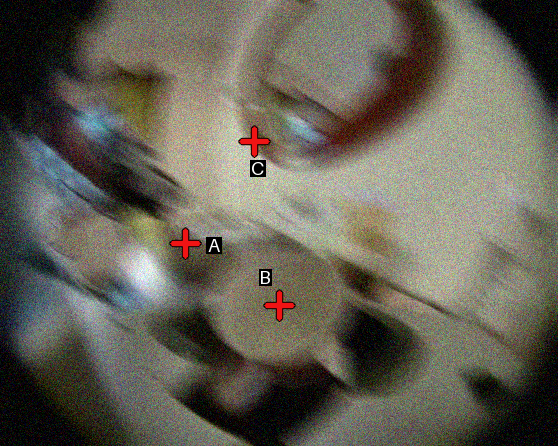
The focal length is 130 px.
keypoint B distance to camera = 9.9 cm
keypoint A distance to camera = 42.2 cm
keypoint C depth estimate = 51.7 cm
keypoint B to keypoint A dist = 48.0 cm
